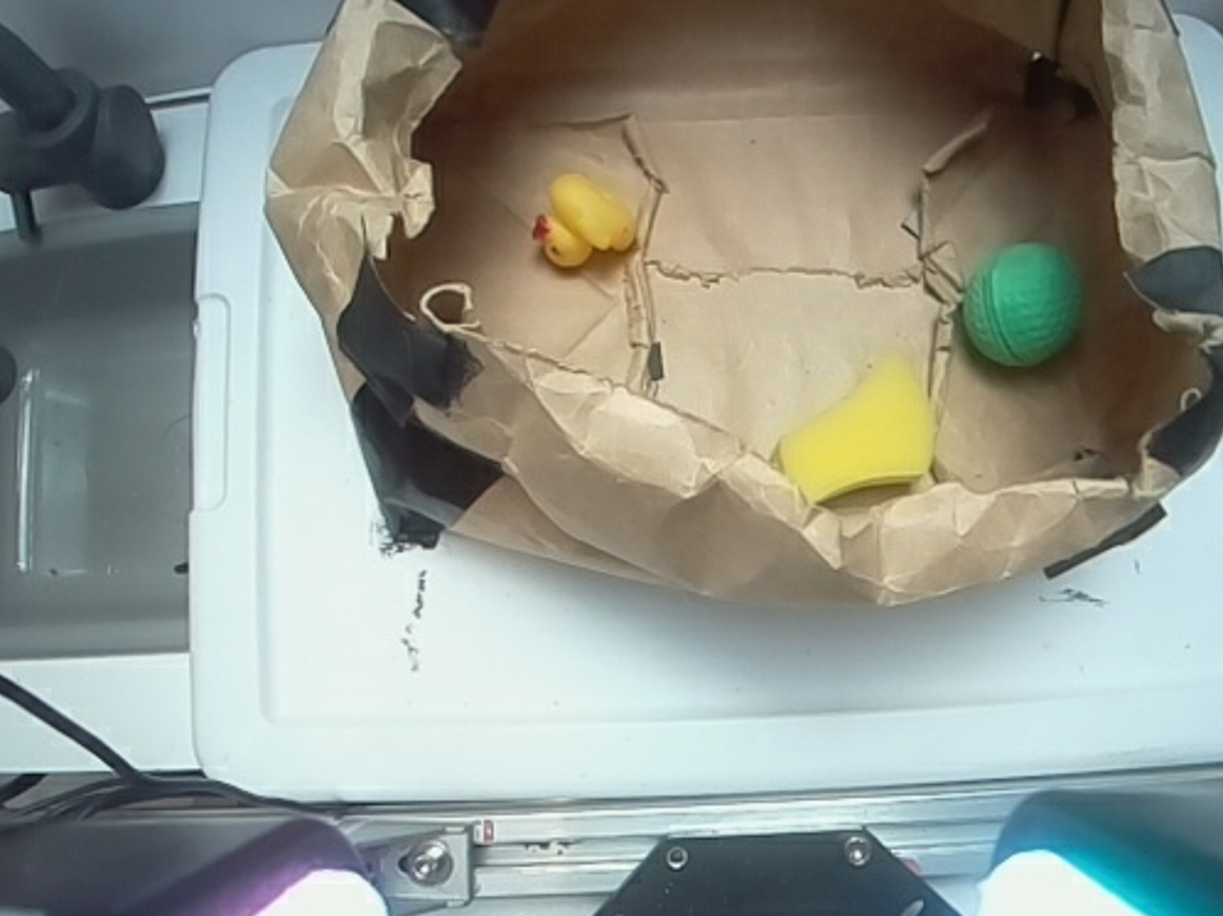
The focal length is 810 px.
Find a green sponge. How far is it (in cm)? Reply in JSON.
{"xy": [1025, 303], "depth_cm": 26.3}
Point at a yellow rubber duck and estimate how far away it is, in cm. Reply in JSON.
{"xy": [578, 219], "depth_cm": 28.7}
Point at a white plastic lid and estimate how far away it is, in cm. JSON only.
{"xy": [774, 696], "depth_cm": 28.6}
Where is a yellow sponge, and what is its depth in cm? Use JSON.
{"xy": [870, 438], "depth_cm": 27.1}
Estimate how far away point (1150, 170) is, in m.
0.195
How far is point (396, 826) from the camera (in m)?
0.289
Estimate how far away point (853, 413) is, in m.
0.275
